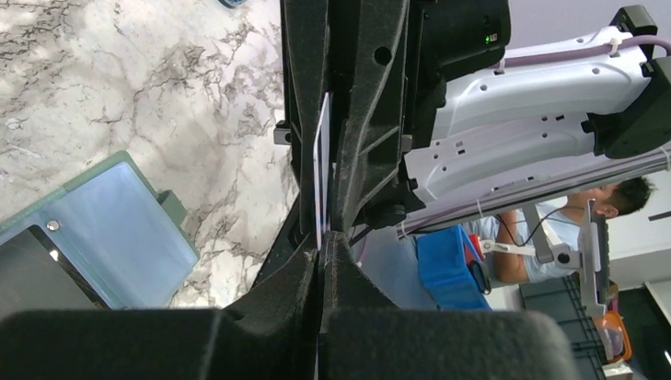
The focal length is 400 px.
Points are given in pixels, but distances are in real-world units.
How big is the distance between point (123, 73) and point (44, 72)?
0.064 metres

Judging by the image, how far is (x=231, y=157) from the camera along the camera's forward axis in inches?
16.48

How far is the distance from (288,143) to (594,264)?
2.292 ft

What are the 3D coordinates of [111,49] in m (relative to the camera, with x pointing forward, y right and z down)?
(0.318, -0.178, -0.112)

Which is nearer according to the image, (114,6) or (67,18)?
(67,18)

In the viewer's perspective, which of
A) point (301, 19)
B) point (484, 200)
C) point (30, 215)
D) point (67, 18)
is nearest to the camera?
point (301, 19)

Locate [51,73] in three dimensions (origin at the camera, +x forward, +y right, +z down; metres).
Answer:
(0.266, -0.189, -0.078)

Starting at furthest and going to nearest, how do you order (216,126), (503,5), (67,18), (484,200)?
(484,200) > (216,126) > (67,18) > (503,5)

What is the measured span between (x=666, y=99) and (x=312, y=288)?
1.260 feet

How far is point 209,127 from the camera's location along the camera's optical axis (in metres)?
0.402

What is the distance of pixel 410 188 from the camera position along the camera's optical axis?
0.464 meters

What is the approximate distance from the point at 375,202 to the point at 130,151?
275 mm

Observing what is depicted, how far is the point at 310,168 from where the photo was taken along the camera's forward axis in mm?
158

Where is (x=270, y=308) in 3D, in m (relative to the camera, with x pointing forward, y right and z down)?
(0.077, -0.013, 0.023)

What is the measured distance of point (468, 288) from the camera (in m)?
0.911

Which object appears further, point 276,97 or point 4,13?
point 276,97

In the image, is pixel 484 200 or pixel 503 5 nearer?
pixel 503 5

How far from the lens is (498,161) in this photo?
445 millimetres

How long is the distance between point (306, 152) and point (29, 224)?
175mm

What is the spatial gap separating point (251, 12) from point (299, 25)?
0.429m

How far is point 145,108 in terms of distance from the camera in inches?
13.06

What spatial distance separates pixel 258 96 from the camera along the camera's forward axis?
50.8 cm

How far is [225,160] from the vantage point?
0.409 metres
